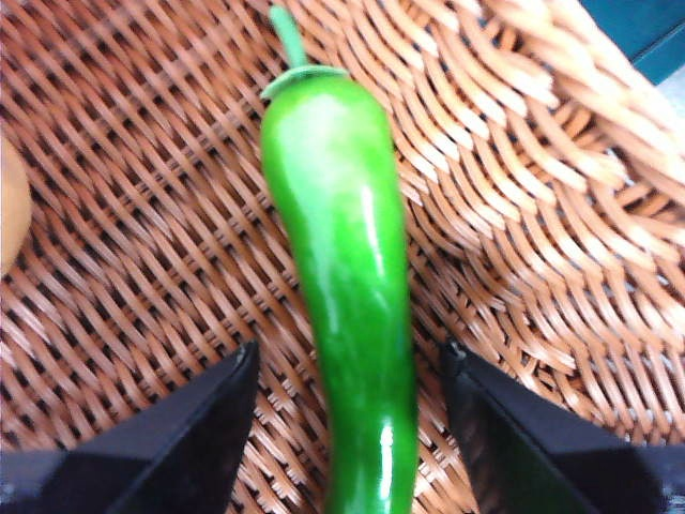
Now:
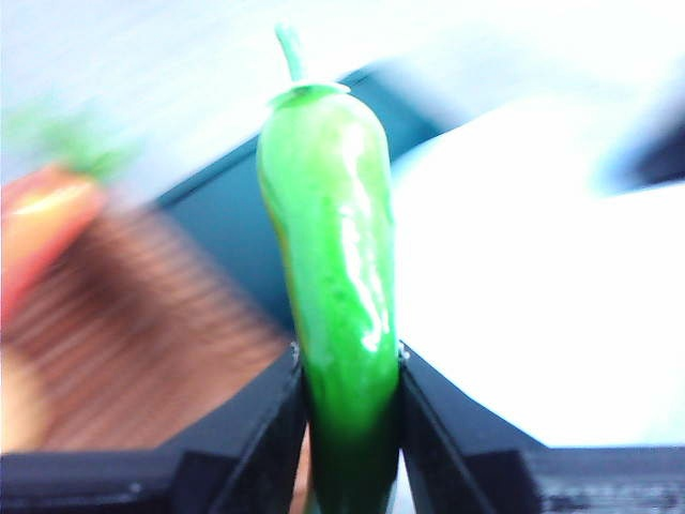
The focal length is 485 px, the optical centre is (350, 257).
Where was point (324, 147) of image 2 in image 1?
moved
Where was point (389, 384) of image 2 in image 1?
moved
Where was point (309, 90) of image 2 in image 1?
moved
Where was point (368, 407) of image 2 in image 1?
moved
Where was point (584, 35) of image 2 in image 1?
out of view
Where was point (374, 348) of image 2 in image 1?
moved
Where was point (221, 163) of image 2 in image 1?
out of view
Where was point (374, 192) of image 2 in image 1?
moved
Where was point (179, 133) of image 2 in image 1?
out of view
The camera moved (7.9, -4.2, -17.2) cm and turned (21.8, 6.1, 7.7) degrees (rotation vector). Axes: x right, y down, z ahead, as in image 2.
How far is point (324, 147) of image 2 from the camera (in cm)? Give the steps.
Match in image 1: it moved, so can't triangulate
Estimated depth ≈ 9.8 cm
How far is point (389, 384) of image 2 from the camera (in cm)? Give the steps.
Match in image 1: it moved, so can't triangulate
Estimated depth ≈ 10.5 cm
